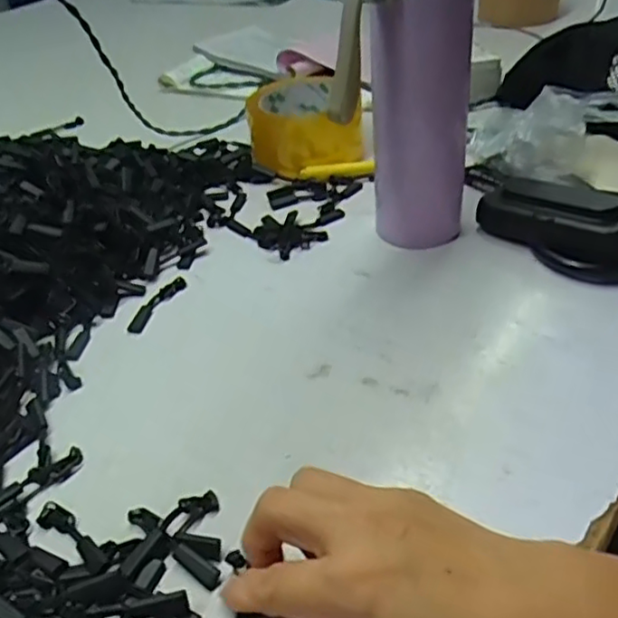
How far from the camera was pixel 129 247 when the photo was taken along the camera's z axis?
0.482 metres

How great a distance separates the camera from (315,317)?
1.379 ft

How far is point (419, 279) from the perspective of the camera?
44.5cm

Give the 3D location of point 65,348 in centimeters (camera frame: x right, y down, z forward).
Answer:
(-15.8, 2.6, 41.9)

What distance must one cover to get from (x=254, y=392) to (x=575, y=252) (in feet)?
0.751

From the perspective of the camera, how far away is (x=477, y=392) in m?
0.358

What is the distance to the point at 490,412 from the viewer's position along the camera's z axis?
347mm

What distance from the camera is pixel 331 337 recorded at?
1.324 ft

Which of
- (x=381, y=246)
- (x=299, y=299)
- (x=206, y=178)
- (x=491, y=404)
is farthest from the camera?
(x=206, y=178)

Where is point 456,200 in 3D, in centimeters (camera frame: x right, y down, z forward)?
(11.0, -8.1, 48.3)

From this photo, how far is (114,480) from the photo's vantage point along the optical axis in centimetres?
33.5

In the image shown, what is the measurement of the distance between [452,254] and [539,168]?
0.115 meters

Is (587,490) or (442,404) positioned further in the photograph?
(442,404)

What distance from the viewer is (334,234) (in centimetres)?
49.6

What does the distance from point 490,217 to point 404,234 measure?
0.064m

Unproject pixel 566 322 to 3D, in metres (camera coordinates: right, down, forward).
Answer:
(0.160, 0.008, 0.399)

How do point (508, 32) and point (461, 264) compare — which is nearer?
point (461, 264)

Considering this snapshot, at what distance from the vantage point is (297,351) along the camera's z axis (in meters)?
0.397

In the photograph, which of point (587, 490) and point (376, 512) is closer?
point (376, 512)

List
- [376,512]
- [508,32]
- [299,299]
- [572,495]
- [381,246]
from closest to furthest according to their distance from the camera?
1. [376,512]
2. [572,495]
3. [299,299]
4. [381,246]
5. [508,32]

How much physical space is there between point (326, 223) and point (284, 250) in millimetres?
46

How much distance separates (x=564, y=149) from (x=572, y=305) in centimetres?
15.5
